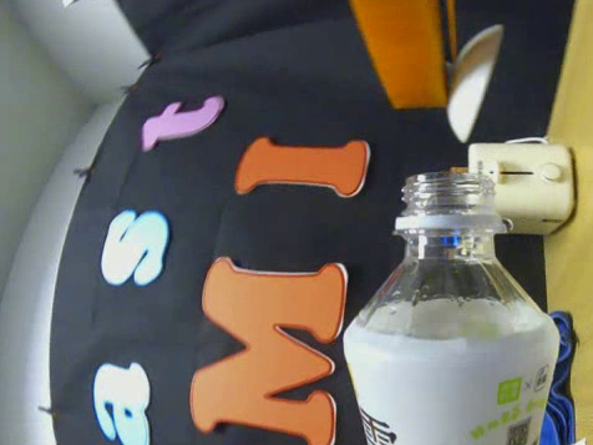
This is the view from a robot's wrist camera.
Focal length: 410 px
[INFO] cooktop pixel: not in frame
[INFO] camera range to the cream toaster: 19.2 inches
